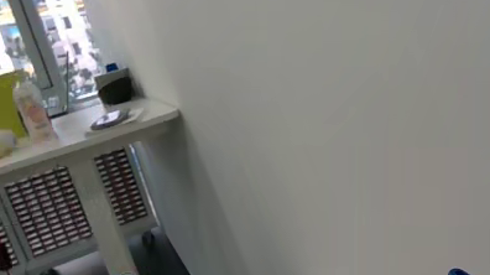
The bottle near (29,99) is at a depth of 1.4 m.
The length of the bottle near (29,99) is about 0.2 m.
